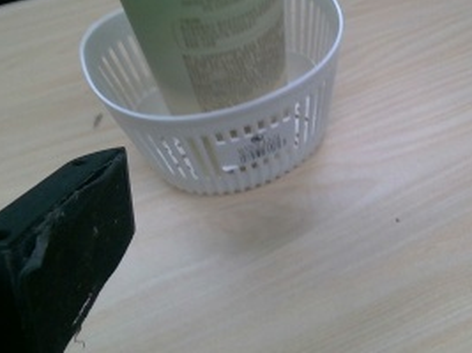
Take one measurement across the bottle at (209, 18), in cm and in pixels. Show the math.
True size: about 6.9 cm
Edge pixels: (129, 22), (281, 16)
Apparent size = sqrt((281 - 129)^2 + (22 - 16)^2) = 152 px
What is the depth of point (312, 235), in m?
0.261
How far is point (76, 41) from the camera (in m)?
0.391
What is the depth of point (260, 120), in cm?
21.2
